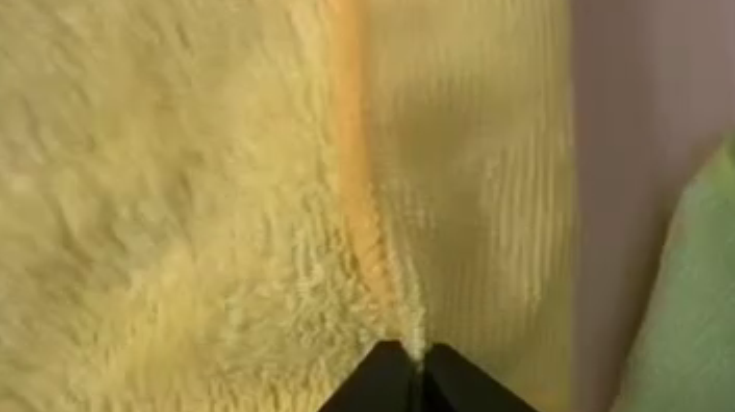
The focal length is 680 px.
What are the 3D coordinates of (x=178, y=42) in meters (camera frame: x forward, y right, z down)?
(0.136, -0.038, -0.032)

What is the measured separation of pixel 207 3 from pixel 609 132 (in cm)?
8.7

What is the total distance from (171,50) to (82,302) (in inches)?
2.06

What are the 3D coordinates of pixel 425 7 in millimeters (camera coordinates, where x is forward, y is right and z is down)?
(137, 11, -39)

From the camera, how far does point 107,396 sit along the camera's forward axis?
0.126 meters

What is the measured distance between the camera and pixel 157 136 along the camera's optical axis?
134 mm

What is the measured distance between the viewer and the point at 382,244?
129 millimetres

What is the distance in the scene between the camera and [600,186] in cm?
14.4

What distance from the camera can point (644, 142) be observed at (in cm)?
14.6

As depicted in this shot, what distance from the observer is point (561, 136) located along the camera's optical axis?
0.461 ft

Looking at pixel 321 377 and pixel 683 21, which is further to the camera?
pixel 683 21

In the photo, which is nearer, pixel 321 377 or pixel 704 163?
pixel 321 377

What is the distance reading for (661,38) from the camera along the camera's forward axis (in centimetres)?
14.9

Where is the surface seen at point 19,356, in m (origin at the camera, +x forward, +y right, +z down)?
(0.126, -0.066, 0.029)

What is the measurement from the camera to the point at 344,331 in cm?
12.7

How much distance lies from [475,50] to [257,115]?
0.045 m

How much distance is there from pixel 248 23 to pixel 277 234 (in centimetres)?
4.3

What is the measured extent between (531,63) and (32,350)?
0.373ft

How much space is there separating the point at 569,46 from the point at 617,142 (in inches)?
0.89

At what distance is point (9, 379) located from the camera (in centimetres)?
12.5
